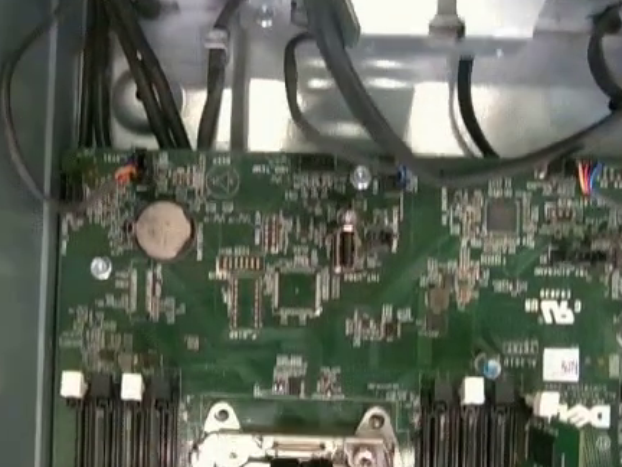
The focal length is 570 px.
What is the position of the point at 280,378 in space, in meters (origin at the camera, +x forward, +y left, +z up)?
(0.205, 0.011, -0.053)

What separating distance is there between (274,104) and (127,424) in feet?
0.437

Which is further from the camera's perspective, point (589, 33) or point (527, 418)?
point (589, 33)

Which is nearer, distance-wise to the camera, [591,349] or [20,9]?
[20,9]

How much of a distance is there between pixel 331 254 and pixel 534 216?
75 mm

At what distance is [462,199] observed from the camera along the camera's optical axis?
214mm

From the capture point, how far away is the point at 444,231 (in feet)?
0.697

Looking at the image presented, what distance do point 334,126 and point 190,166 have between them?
0.059m

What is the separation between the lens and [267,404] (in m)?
0.204

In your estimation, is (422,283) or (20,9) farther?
(422,283)

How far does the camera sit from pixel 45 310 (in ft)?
0.648

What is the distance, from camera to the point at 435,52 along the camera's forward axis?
142 millimetres

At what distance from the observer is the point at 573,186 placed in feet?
0.708

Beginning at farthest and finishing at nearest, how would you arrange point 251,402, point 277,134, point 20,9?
point 277,134, point 251,402, point 20,9

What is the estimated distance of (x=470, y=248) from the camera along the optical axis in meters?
0.212

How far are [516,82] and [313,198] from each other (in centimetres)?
9.4

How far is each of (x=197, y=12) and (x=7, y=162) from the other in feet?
0.330

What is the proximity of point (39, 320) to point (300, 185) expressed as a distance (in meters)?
0.106

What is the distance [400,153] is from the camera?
178mm

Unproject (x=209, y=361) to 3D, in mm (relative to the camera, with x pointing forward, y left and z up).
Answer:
(204, 37, -46)

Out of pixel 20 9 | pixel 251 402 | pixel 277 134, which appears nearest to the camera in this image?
pixel 20 9

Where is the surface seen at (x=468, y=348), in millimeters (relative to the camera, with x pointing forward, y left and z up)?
(209, -57, -42)

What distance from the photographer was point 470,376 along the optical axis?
0.192 m
